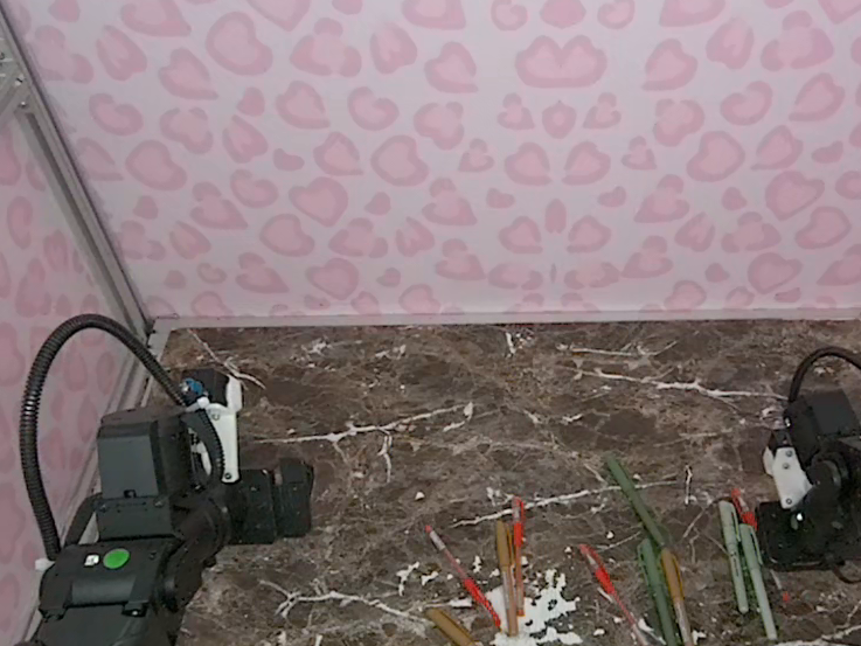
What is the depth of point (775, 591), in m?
0.955
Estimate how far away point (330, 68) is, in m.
0.988
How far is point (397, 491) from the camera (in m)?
1.051
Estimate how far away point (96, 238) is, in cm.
112.0
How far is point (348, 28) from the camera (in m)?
0.952
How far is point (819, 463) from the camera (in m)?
0.753
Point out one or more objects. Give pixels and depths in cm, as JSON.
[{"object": "dark green pen long", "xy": [610, 458], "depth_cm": 107.0}, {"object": "gold pen thin", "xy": [671, 558], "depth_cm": 98.6}, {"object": "dark green pen short", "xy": [651, 564], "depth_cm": 97.4}, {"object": "gold pen", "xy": [505, 535], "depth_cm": 100.4}, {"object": "gold pen", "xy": [455, 631], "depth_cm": 93.2}]
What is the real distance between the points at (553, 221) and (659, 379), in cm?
25.2
